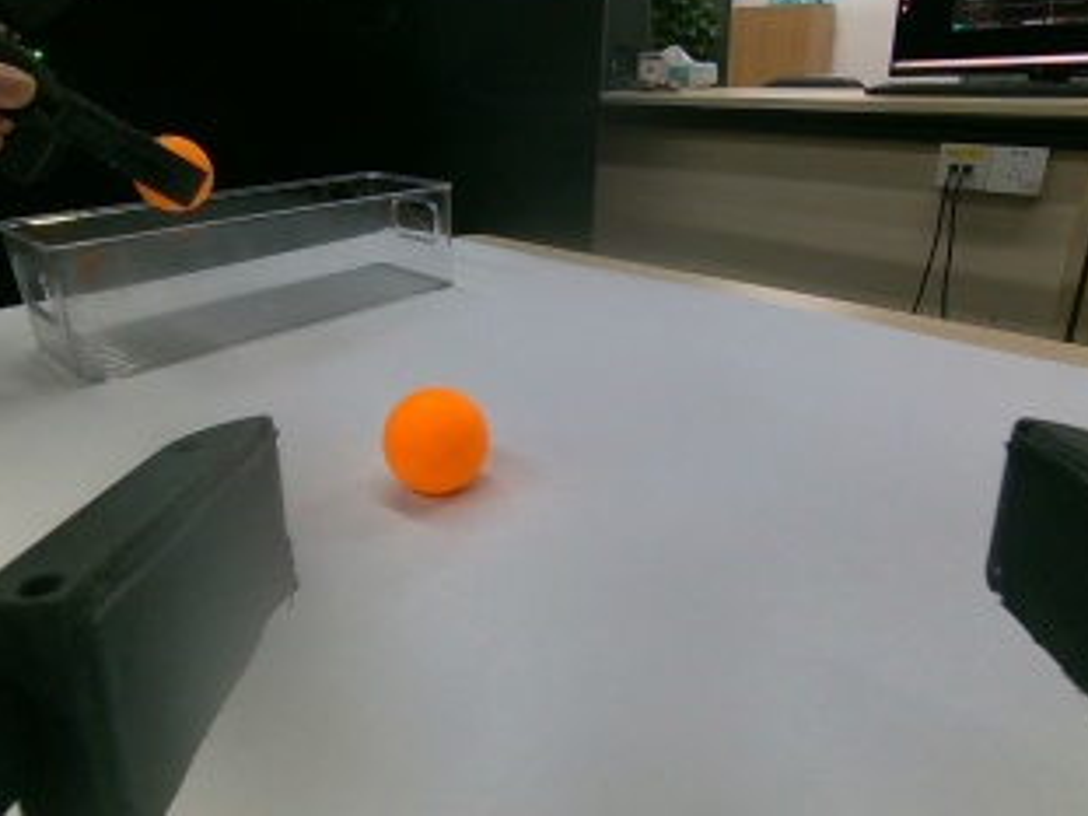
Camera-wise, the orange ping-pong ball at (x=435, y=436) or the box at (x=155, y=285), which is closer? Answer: the orange ping-pong ball
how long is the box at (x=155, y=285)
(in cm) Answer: It measures roughly 24.9 cm.
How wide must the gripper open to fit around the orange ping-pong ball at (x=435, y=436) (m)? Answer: Around 0.038 m across.
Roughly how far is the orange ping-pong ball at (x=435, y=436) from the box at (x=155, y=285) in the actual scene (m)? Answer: approx 0.221 m
